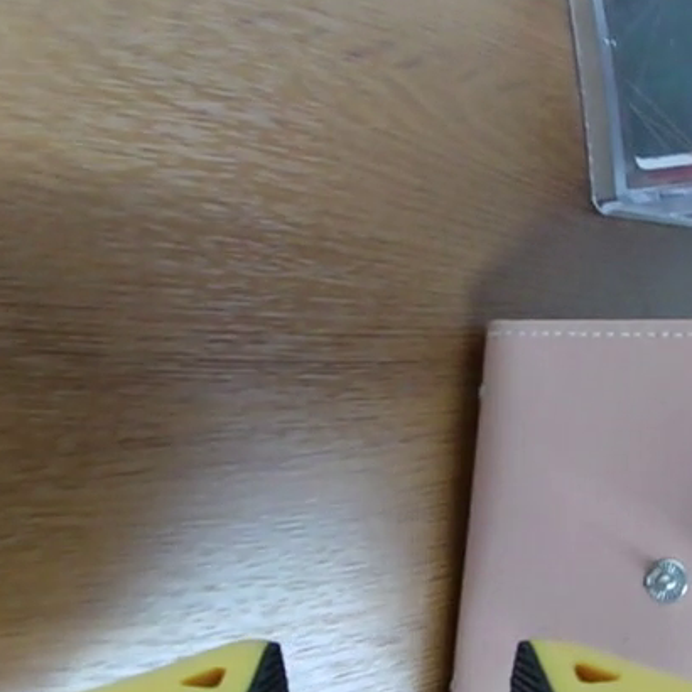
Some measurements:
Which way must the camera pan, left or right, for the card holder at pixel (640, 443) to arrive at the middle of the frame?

Right

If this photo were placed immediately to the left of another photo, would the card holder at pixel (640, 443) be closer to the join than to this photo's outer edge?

Yes

